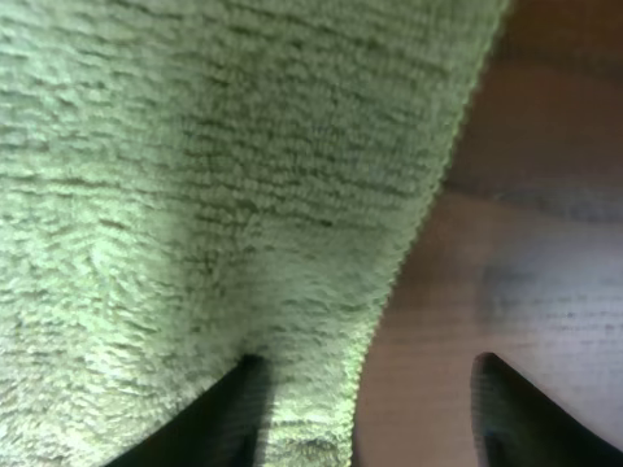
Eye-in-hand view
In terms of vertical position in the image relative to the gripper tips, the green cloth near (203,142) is further up.
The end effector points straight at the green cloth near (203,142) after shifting 3 centimetres left and 6 centimetres up.
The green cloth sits 7 centimetres from the camera.
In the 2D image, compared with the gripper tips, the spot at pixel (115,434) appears lower.
